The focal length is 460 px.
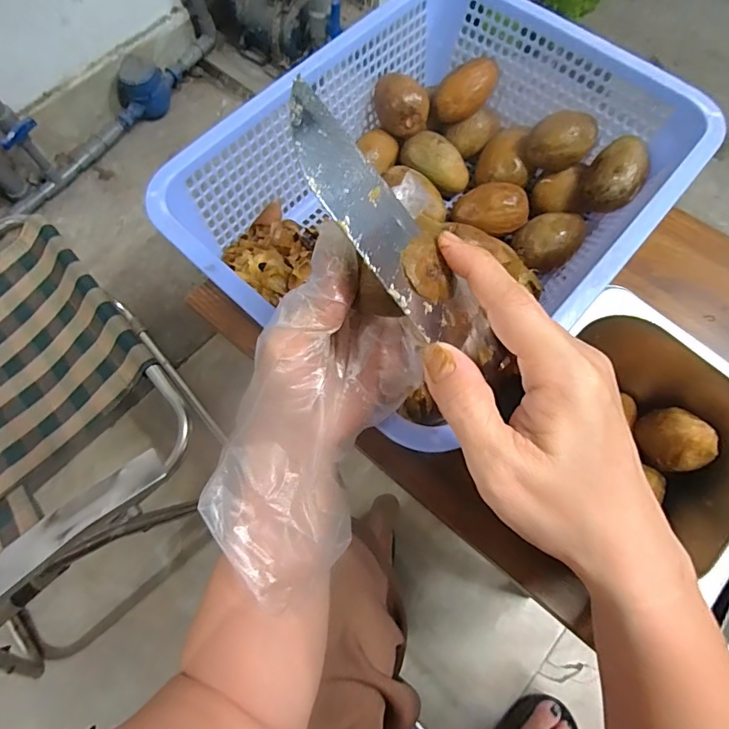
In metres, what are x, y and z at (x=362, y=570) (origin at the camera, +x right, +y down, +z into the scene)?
(-0.003, 0.154, 0.355)

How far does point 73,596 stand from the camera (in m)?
0.767

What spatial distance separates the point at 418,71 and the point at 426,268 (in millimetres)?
396

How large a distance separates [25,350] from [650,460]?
28.11 inches

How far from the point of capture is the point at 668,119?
1.309ft

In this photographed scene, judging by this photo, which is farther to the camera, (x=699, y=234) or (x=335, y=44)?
(x=699, y=234)

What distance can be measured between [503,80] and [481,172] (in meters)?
0.101

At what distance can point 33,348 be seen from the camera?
0.601 m

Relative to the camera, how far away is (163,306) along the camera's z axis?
97.8cm

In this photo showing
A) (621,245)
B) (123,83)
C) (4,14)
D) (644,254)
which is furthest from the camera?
(123,83)

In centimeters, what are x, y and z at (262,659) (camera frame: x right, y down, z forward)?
(-6.1, 17.1, 27.4)

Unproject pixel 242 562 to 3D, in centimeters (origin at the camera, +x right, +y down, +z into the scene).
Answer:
(-6.3, 9.9, 23.5)

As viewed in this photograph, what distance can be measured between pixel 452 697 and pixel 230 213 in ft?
2.514

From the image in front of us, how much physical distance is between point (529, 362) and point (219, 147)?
30.2 centimetres

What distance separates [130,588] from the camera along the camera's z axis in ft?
2.530

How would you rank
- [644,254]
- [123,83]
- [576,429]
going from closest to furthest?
[576,429]
[644,254]
[123,83]

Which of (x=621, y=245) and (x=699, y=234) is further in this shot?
(x=699, y=234)

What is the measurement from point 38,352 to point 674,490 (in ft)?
2.354

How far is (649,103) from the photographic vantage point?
1.320ft

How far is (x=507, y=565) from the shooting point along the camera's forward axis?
14.21 inches

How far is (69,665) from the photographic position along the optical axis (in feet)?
2.399

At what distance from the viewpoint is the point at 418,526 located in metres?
0.809
